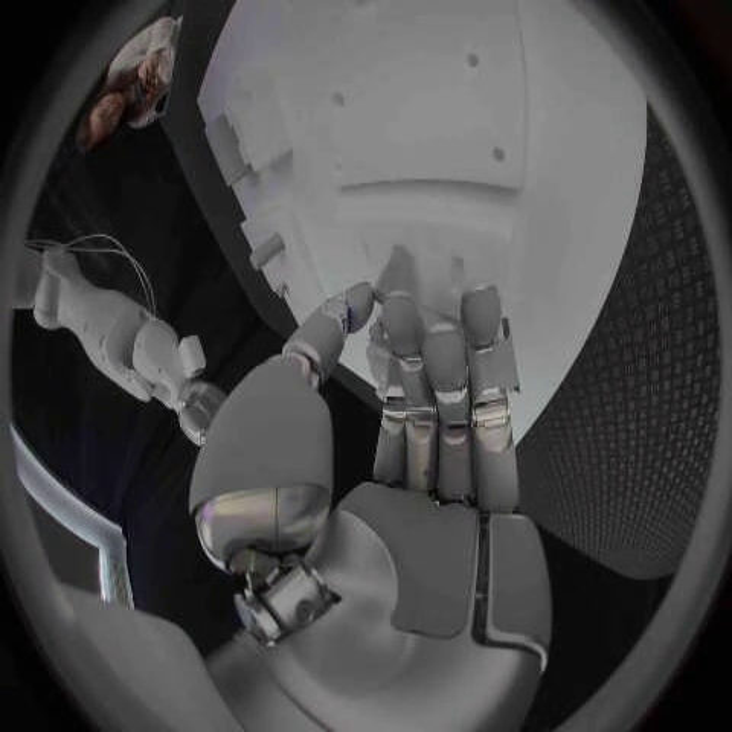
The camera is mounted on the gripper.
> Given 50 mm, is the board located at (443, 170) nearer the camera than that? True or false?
False
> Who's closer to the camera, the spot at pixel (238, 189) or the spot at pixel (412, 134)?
The spot at pixel (412, 134)
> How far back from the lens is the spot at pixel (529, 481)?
184 mm
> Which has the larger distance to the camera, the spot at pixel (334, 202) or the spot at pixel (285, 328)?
The spot at pixel (285, 328)
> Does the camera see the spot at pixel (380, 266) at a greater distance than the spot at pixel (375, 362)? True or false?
False
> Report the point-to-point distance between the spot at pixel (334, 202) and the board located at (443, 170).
88 mm
